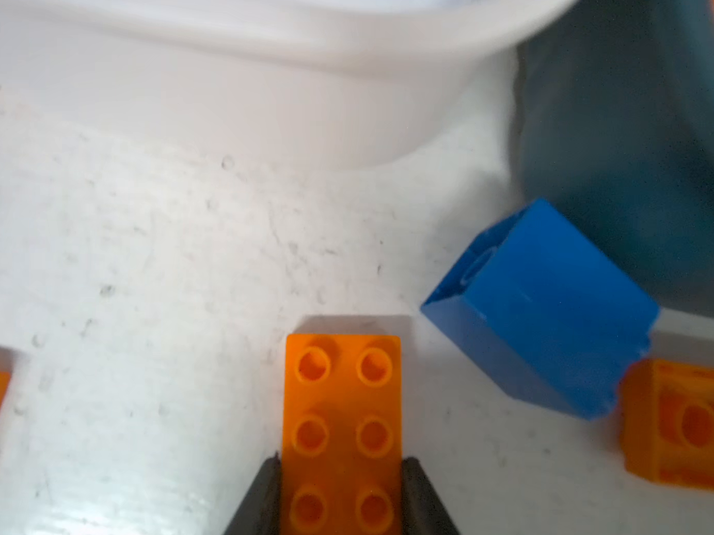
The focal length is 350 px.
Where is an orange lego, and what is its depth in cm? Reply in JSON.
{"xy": [340, 454], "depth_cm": 8.8}
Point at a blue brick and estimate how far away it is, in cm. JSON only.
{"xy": [537, 306], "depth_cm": 7.9}
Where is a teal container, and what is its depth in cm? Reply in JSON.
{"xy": [647, 149], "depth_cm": 6.2}
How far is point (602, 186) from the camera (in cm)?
7.7
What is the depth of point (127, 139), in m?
0.11
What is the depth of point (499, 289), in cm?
7.9
